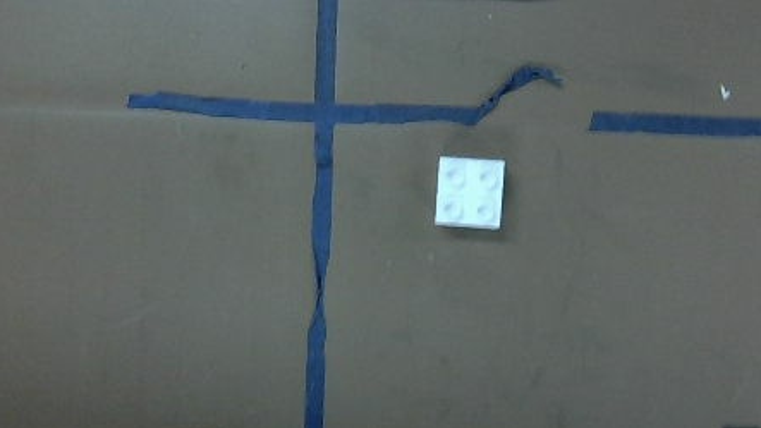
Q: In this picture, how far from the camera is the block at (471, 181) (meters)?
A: Maybe 0.384 meters.
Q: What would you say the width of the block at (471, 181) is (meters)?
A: Close to 0.031 meters.
